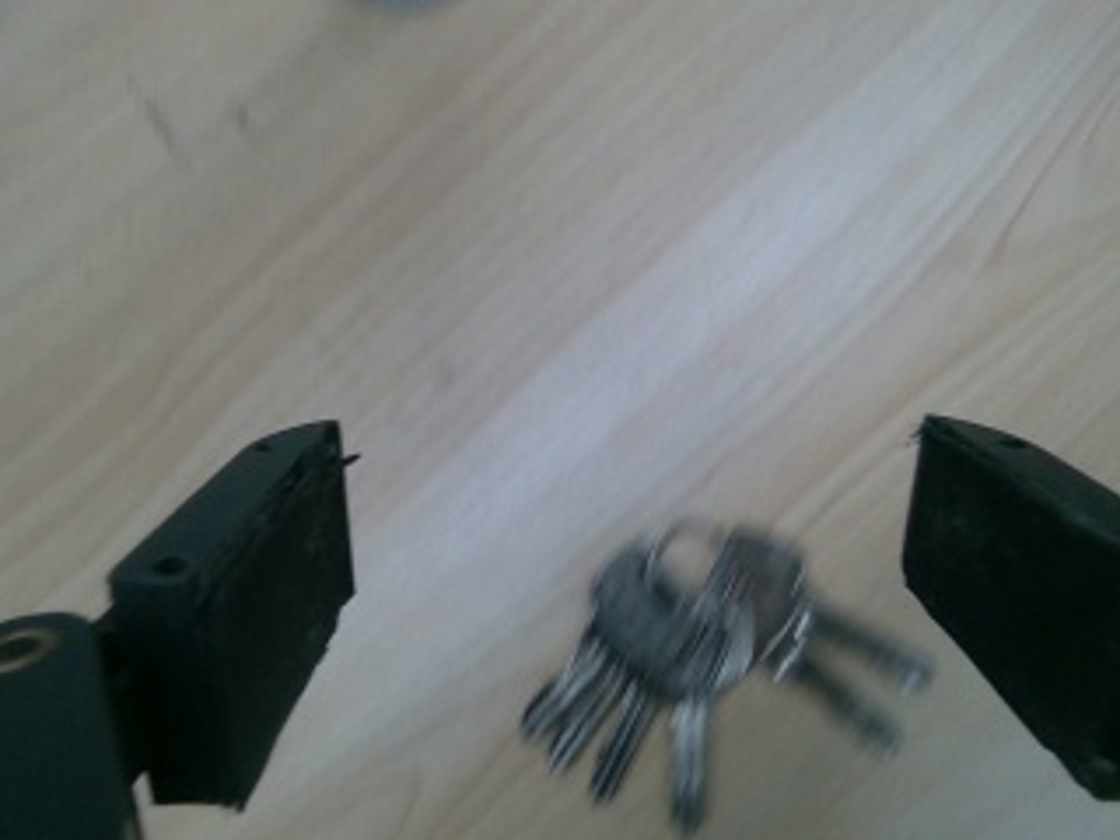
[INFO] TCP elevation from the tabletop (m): 0.072
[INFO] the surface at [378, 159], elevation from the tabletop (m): 0.000
